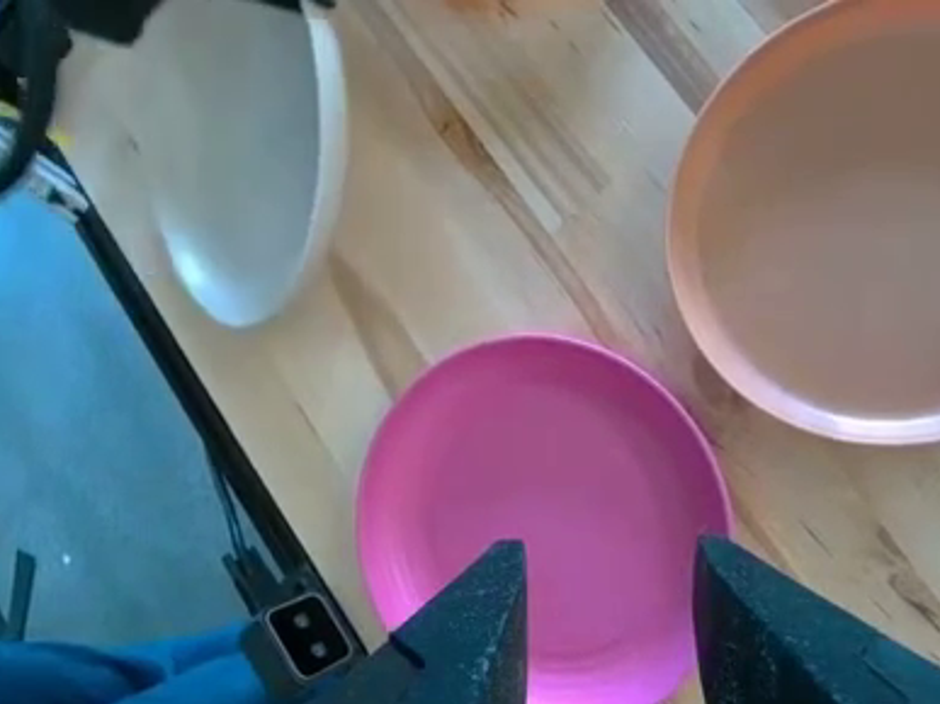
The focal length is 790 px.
Vertical direction in the photo, the tan-pink plate near (919,205) to the magenta plate near (540,450): down.
If the magenta plate near (540,450) were picked up and set down at the tan-pink plate near (919,205), it would have traveled across the image to the right.
